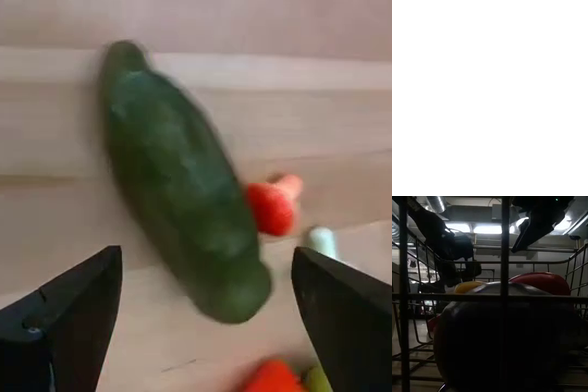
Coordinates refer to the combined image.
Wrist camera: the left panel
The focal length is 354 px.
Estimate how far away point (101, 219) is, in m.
0.140
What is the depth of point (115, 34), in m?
0.113
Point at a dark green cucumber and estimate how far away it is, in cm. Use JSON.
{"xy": [183, 185], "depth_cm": 12.0}
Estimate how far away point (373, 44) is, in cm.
15.5
